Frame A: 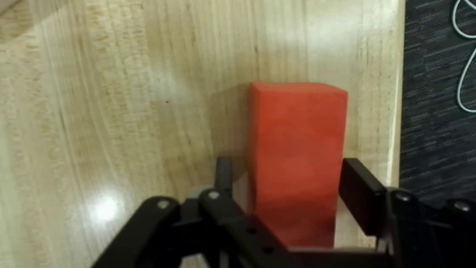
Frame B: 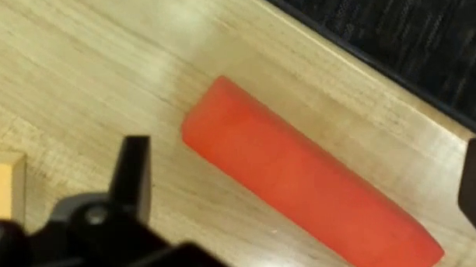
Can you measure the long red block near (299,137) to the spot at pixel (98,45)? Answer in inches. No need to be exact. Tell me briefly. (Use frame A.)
The distance is about 4 in.

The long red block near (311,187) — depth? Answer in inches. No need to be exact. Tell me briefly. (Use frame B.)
It's about 12 in away.

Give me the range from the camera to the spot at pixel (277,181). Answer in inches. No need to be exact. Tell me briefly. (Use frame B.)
It's 12 in away.

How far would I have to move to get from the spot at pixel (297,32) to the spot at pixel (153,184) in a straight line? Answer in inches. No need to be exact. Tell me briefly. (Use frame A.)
I'd say 4 in.

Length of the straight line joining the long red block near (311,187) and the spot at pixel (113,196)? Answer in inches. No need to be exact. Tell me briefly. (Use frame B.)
That's roughly 8 in.

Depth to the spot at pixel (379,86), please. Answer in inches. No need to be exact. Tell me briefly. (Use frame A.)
The camera is 7 in from the spot at pixel (379,86).

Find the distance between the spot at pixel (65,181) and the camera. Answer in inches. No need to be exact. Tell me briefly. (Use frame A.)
Maybe 7 in.

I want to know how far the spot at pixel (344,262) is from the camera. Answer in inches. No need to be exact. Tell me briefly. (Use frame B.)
14 in, roughly.

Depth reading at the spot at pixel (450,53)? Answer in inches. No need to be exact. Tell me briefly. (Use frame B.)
Around 55 in.

